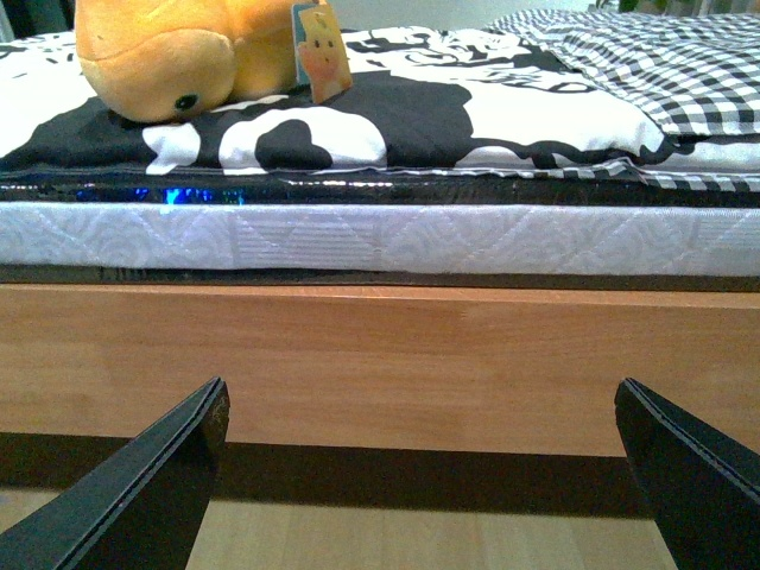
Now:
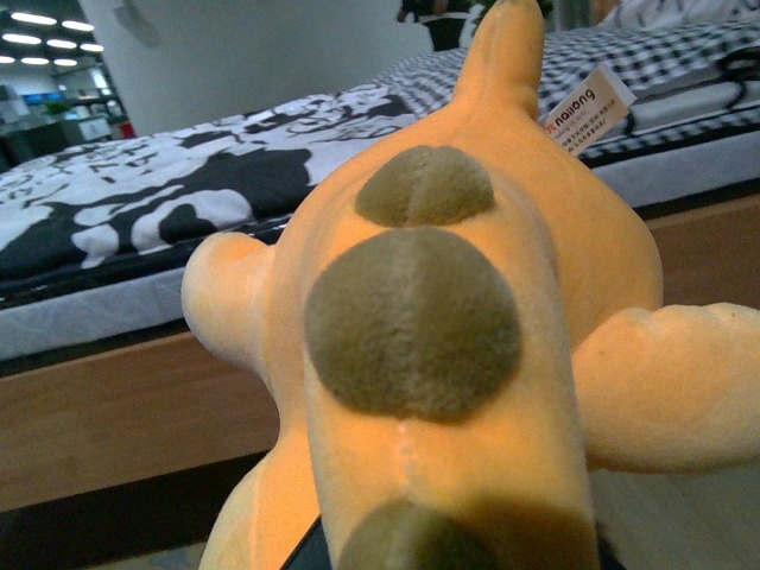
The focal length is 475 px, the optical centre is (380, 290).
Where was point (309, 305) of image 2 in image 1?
moved
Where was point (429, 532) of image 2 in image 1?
moved
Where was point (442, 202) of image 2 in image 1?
moved
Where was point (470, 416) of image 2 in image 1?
moved
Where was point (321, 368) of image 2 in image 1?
moved
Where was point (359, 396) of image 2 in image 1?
moved
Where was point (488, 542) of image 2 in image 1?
on the gripper
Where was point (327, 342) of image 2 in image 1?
moved
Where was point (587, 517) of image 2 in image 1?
on the gripper
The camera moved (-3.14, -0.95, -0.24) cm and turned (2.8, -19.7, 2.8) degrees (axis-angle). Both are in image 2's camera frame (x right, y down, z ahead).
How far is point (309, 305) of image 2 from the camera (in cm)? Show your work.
In image 1: it moved, so can't triangulate
Depth ≈ 6.1 cm
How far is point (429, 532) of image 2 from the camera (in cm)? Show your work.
In image 1: it moved, so can't triangulate
Depth ≈ 5.1 cm
